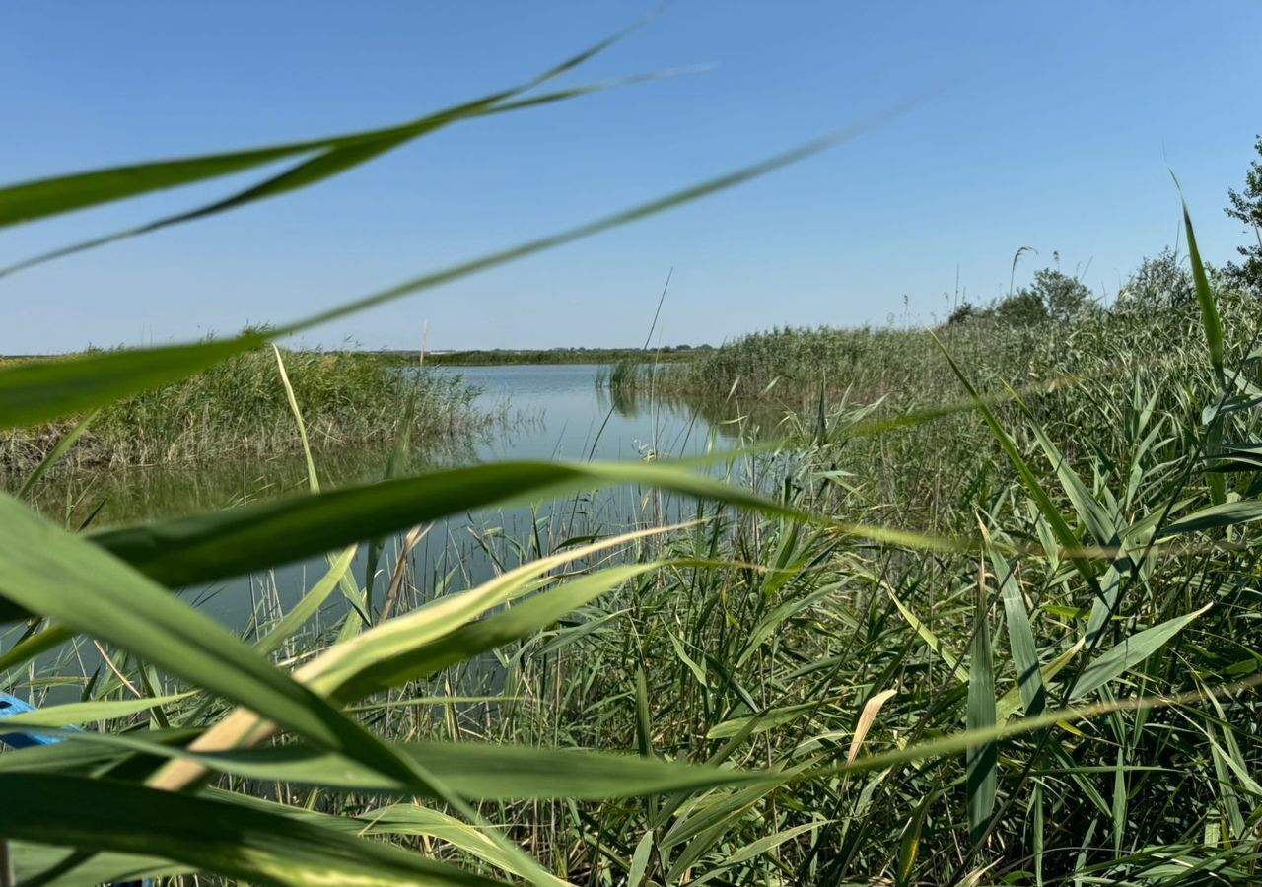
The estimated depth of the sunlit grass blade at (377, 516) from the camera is 41.8 centimeters.
